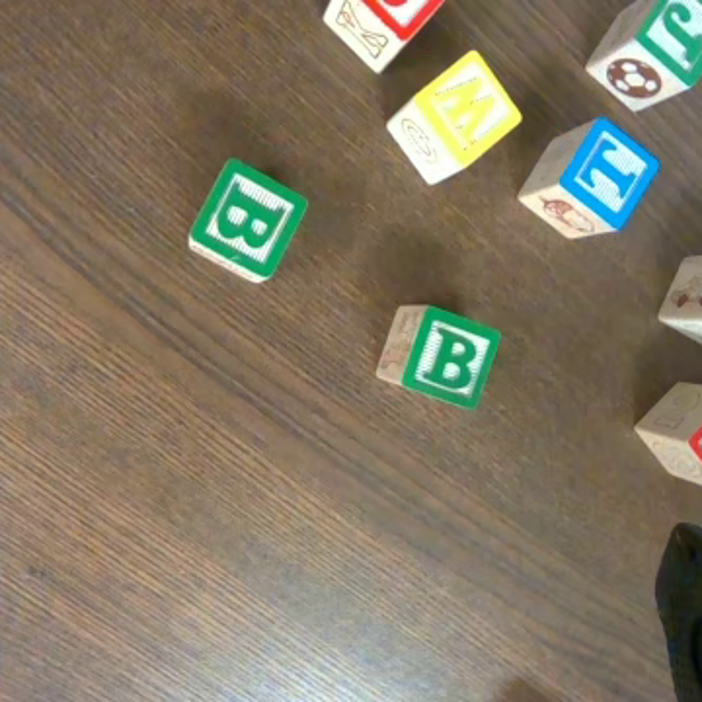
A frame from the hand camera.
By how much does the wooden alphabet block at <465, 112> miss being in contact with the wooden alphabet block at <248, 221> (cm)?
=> 4.8 centimetres.
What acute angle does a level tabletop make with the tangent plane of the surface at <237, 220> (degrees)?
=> 2°.
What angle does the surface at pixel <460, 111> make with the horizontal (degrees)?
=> 3°.
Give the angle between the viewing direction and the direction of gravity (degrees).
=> 14°.
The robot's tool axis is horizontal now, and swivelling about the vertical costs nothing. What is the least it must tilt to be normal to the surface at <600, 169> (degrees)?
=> 89°.
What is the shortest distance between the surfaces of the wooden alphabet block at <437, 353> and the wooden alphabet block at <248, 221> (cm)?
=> 4.9 centimetres.
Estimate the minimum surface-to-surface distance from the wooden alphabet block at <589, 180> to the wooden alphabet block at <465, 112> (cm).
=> 2.2 centimetres.
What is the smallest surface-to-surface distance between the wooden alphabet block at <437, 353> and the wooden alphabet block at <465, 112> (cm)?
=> 4.6 centimetres.
